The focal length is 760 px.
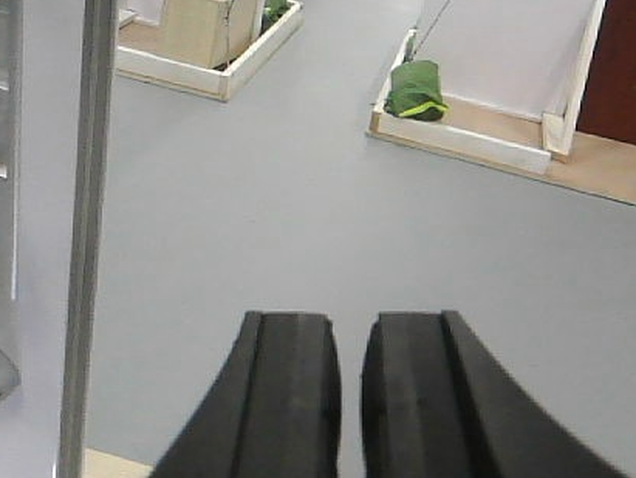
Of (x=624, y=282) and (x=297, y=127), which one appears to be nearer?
(x=624, y=282)

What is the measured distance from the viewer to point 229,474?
0.081 m

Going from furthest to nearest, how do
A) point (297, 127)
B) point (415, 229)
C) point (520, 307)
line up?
point (297, 127) → point (415, 229) → point (520, 307)

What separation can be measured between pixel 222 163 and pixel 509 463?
2175 millimetres

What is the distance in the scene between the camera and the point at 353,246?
1960mm

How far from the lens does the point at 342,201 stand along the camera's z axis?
2.146m

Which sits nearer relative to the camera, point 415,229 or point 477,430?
point 477,430

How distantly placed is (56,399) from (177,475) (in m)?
0.388

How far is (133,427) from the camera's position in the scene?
1362mm

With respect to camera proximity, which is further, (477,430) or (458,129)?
(458,129)

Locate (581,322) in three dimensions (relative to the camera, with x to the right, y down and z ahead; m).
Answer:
(0.633, 0.200, 1.852)

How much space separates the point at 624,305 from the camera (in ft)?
6.388

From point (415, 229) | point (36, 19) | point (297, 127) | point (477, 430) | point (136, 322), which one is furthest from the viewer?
point (297, 127)

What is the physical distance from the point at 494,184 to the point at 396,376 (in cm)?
236.8

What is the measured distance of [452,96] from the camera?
9.765 ft

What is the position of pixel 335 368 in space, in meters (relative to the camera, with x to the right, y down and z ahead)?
(0.002, 0.018, 0.108)

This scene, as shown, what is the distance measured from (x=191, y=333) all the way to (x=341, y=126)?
1.187m

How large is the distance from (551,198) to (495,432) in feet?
7.901

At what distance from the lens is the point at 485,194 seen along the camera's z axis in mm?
2332

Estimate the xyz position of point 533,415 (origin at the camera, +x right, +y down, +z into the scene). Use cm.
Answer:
(2.4, 2.0, 8.8)

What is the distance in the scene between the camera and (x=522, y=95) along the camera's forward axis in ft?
9.553

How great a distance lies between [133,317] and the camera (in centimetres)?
159.8

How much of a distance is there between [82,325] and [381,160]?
2060 millimetres
